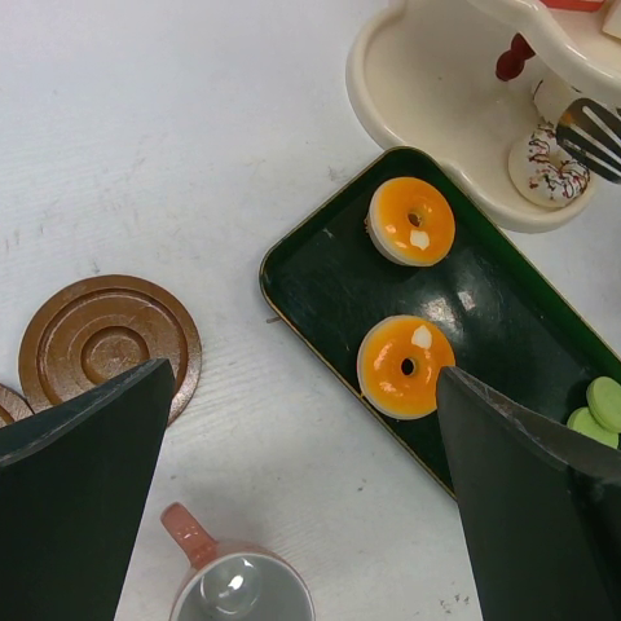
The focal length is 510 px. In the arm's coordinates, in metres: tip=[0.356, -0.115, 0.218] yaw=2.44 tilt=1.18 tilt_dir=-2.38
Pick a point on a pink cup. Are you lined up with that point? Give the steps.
Pink cup: at (249, 585)
Going straight down, the gripper lands at: (234, 423)
Gap right in the picture ~ 0.009 m
Gap up in the picture ~ -0.090 m
Picture right, in the arm's axes = (cos(yaw), sin(yaw)) = (cos(2.44), sin(2.44)) = (-0.764, 0.645)
Picture up, in the arm's axes = (-sin(yaw), cos(yaw)) = (-0.645, -0.764)
Move = gap right * picture right + gap up * picture up = 0.009 * (-0.764, 0.645) + (-0.090) * (-0.645, -0.764) = (0.051, 0.075) m
New position = tip + move = (0.356, -0.115) + (0.051, 0.075) = (0.407, -0.040) m
Length of the move = sqrt(0.051**2 + 0.075**2) = 0.091 m
Lined up (within 0.02 m)? 0.091 >= 0.02, so no
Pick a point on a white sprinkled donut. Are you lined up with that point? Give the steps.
White sprinkled donut: at (550, 180)
Going straight down, the gripper lands at: (234, 423)
Gap right in the picture ~ 0.239 m
Gap up in the picture ~ 0.198 m
Picture right, in the arm's axes = (cos(yaw), sin(yaw)) = (cos(2.44), sin(2.44)) = (-0.764, 0.645)
Picture up, in the arm's axes = (-sin(yaw), cos(yaw)) = (-0.645, -0.764)
Move = gap right * picture right + gap up * picture up = 0.239 * (-0.764, 0.645) + 0.198 * (-0.645, -0.764) = (-0.310, 0.003) m
New position = tip + move = (0.356, -0.115) + (-0.310, 0.003) = (0.046, -0.112) m
Length of the move = sqrt((-0.310)**2 + 0.003**2) = 0.310 m
Lined up (within 0.02 m)? 0.310 >= 0.02, so no
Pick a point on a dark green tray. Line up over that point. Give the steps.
Dark green tray: at (512, 330)
Going straight down, the gripper lands at: (234, 423)
Gap right in the picture ~ 0.216 m
Gap up in the picture ~ 0.079 m
Picture right, in the arm's axes = (cos(yaw), sin(yaw)) = (cos(2.44), sin(2.44)) = (-0.764, 0.645)
Picture up, in the arm's axes = (-sin(yaw), cos(yaw)) = (-0.645, -0.764)
Move = gap right * picture right + gap up * picture up = 0.216 * (-0.764, 0.645) + 0.079 * (-0.645, -0.764) = (-0.216, 0.079) m
New position = tip + move = (0.356, -0.115) + (-0.216, 0.079) = (0.140, -0.036) m
Length of the move = sqrt((-0.216)**2 + 0.079**2) = 0.230 m
Lined up before the move (within 0.02 m)? 0.230 >= 0.02, so no
